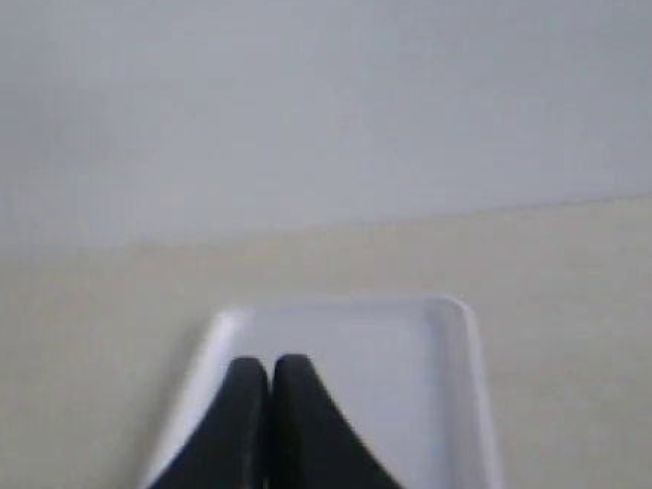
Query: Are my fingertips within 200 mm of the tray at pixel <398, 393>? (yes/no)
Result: No
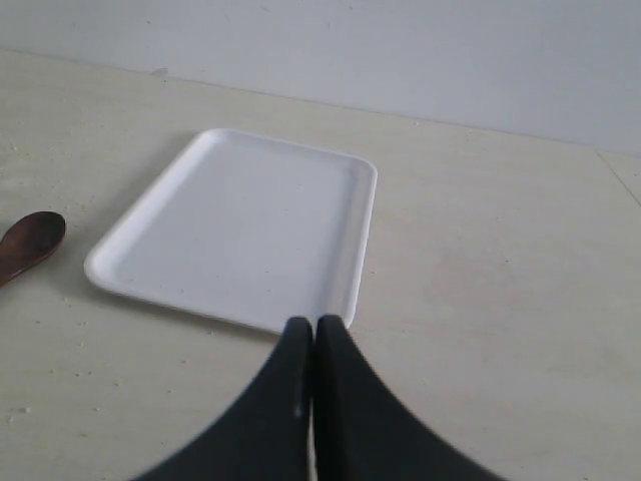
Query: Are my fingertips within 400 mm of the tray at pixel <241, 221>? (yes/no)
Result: Yes
